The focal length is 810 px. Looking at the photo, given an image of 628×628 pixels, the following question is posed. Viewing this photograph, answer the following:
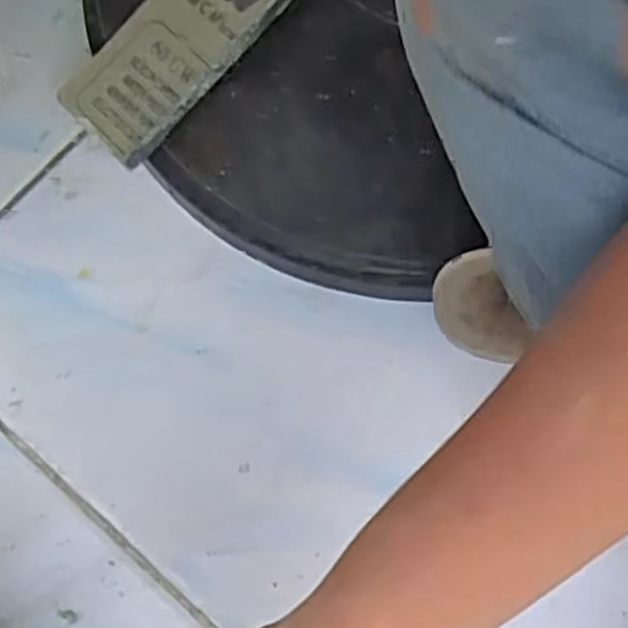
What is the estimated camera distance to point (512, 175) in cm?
29.7

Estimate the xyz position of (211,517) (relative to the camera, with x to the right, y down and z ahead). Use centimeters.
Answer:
(-5.3, 10.5, 41.8)

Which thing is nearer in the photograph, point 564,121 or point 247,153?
point 564,121

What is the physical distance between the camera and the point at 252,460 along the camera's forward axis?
1.393 feet

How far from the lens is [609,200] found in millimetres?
280

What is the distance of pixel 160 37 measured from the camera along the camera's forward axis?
441mm

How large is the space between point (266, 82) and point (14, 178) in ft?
0.527

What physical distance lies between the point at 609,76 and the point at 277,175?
0.201m

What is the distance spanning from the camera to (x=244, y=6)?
43.1cm

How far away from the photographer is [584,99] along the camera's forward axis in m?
0.261

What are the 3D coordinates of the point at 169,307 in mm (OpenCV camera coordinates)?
(-80, -3, 450)

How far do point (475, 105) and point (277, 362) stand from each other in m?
0.200

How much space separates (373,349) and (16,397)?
7.66 inches

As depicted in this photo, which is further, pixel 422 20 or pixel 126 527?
pixel 126 527

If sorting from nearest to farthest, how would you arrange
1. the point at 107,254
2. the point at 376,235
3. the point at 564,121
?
the point at 564,121 < the point at 376,235 < the point at 107,254

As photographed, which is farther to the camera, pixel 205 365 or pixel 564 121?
pixel 205 365

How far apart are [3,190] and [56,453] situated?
156mm

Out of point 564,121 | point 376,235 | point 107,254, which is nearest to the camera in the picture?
point 564,121

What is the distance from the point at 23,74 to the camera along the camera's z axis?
1.621ft

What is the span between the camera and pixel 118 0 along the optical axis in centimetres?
45.6

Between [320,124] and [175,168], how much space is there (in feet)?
0.265

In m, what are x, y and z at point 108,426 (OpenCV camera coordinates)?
(-0.109, 0.060, 0.433)

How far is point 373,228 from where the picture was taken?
1.370 ft
